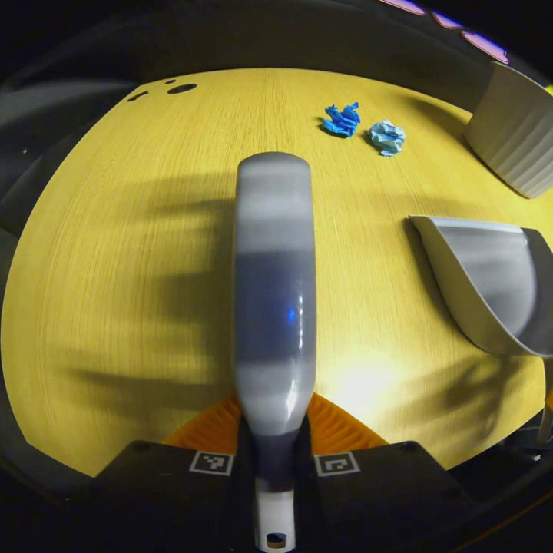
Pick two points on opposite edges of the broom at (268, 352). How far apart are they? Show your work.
Real size: about 3.5 cm
Edge pixels: (235, 352), (315, 352)
Size in the image = 315 - 235 = 80 px
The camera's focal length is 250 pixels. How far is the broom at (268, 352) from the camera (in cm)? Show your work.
Distance = focal length * real size / size in the image = 250 * 3.5 / 80 = 10.9 cm
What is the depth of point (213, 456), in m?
0.06
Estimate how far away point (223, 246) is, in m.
0.17
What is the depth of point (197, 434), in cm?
8.4
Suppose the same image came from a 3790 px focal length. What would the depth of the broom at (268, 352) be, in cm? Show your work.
Distance = focal length * real size / size in the image = 3790 * 3.5 / 80 = 165.8 cm
